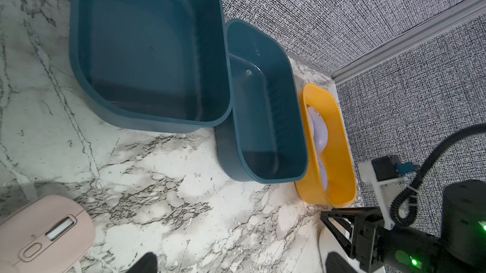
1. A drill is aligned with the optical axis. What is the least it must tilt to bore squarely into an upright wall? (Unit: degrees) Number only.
45
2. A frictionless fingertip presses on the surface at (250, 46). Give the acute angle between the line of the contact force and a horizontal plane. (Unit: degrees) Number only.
10
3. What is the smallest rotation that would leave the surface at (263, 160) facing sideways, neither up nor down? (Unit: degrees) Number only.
89
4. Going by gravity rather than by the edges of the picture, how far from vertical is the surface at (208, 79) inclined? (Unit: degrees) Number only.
6
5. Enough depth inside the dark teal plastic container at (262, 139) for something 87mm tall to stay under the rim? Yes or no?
No
